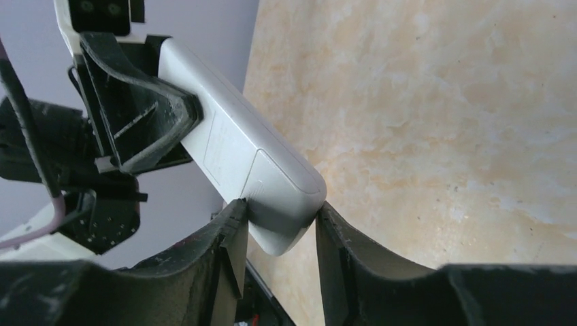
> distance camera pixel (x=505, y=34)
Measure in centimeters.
22.6 cm
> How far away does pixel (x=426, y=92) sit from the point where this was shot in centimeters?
28.0 cm
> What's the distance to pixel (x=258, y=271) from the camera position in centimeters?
54.2 cm
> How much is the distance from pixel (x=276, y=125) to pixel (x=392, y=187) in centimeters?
27.7 cm
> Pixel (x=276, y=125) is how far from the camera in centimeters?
53.2 cm
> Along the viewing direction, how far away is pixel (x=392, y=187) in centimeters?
30.5 cm
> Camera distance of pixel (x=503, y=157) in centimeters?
22.1 cm
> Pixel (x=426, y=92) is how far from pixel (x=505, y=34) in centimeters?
7.2 cm
